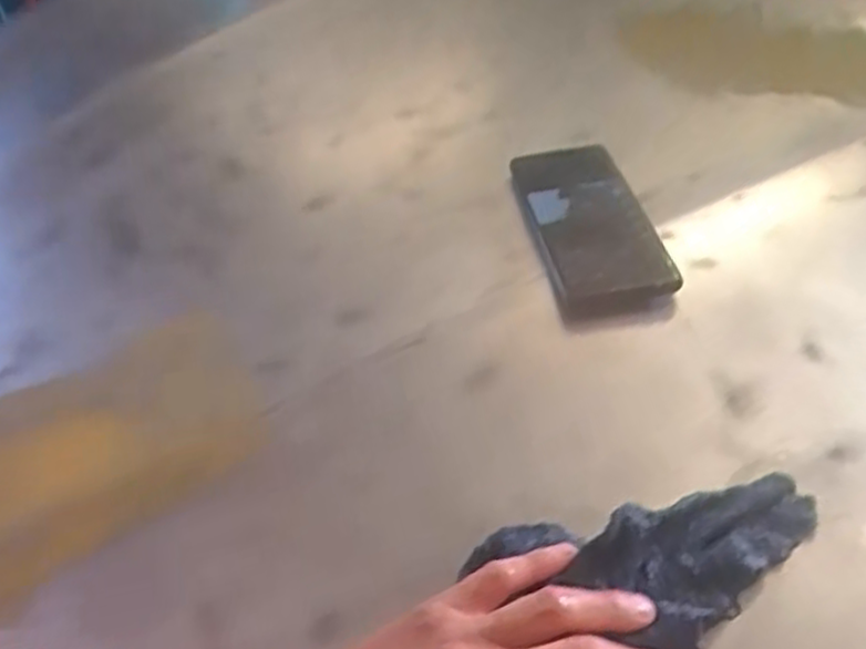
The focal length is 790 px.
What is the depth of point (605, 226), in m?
0.554
